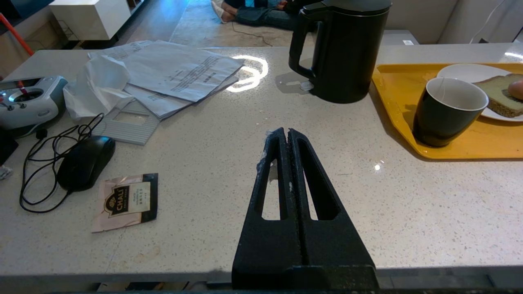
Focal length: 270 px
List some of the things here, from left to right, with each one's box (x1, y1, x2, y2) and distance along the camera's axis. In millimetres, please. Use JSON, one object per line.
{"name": "white game controller", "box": [0, 76, 67, 137], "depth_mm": 485}
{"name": "black computer mouse", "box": [57, 136, 115, 192], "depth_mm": 428}
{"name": "crumpled white tissue", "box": [63, 56, 134, 119], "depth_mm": 567}
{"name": "white paper sheet", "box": [88, 40, 153, 60], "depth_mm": 716}
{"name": "tea bag packet", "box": [92, 174, 158, 232], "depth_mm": 407}
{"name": "white paper sheet", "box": [120, 41, 242, 102], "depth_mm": 651}
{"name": "white paper sheet", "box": [124, 76, 238, 120], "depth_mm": 545}
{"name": "black electric kettle", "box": [289, 0, 391, 103], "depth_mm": 465}
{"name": "yellow tray", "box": [372, 63, 523, 160], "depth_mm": 599}
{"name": "black cup", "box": [412, 78, 489, 147], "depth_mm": 403}
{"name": "white plate", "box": [437, 64, 523, 122], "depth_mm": 604}
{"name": "bread slice", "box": [474, 74, 523, 118], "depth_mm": 515}

